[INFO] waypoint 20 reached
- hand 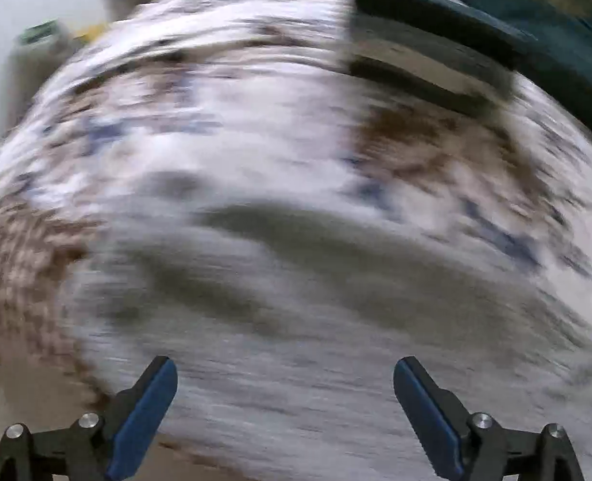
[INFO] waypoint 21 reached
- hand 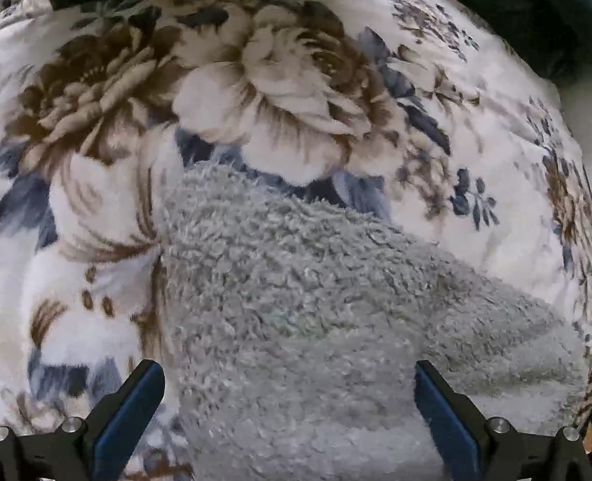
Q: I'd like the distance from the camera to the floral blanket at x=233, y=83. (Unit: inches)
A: 7.2 in
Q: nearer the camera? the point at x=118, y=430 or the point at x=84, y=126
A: The point at x=118, y=430
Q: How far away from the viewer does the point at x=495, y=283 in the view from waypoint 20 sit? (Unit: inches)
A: 10.9 in
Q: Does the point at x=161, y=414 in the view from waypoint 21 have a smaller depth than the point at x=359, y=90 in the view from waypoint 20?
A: Yes
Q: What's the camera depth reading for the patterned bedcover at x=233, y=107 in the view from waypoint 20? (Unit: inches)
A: 15.3 in
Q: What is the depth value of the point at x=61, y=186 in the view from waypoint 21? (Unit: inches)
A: 5.3 in
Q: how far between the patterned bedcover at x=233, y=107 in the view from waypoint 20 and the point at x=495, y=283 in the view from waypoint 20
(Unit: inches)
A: 16.1 in
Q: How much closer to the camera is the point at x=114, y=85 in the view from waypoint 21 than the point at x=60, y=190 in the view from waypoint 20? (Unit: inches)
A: 7.1 in
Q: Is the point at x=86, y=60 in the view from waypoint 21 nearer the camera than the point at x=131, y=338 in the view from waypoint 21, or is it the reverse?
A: The point at x=131, y=338 in the view from waypoint 21
